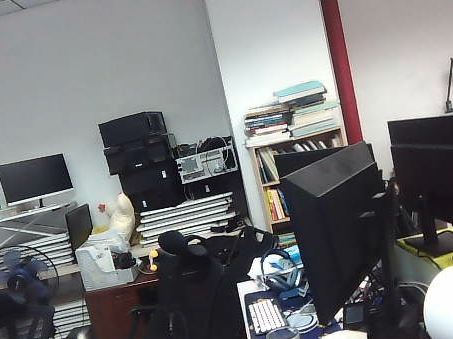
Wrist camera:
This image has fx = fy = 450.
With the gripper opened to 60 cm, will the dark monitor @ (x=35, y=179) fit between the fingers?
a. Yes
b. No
a.
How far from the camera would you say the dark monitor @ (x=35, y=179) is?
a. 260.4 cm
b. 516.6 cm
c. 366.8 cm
c.
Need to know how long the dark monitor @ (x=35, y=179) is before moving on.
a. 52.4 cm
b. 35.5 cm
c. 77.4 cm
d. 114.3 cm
a.
